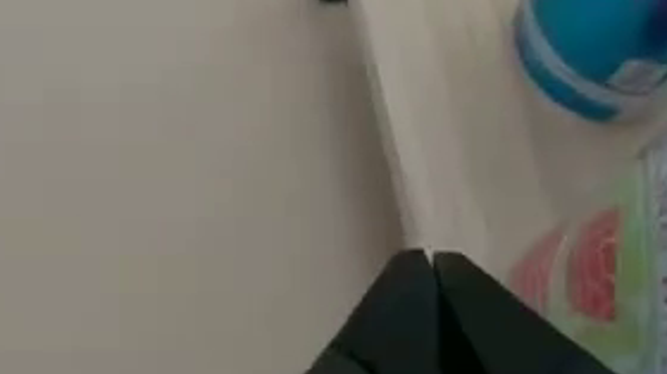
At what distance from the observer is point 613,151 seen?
8.55 inches

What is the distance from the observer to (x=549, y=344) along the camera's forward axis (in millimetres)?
76

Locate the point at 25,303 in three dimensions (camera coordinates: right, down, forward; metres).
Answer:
(-0.082, 0.031, 0.211)

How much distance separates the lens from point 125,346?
0.687 ft

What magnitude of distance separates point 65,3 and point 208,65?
53mm

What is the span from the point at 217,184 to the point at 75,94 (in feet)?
0.18

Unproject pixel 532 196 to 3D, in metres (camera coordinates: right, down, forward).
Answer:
(0.054, 0.002, 0.209)

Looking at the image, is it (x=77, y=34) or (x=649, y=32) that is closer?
(x=649, y=32)

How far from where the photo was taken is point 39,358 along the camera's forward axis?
0.20 m

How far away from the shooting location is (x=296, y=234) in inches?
9.10

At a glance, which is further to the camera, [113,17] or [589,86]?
[113,17]

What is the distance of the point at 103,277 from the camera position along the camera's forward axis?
21.7 centimetres

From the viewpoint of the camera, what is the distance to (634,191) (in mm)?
135

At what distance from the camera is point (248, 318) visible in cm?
21.7

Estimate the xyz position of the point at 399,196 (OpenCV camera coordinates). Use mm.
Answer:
(18, 2, 209)

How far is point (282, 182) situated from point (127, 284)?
5.5 cm

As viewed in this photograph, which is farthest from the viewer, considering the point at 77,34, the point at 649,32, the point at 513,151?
the point at 77,34

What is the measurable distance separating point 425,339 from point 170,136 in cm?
17.6

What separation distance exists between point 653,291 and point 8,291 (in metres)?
0.16

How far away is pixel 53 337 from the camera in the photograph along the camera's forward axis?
0.21 m

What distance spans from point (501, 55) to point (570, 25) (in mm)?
32

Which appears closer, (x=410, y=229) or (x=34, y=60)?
(x=410, y=229)

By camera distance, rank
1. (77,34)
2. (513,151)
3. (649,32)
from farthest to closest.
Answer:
(77,34) → (513,151) → (649,32)
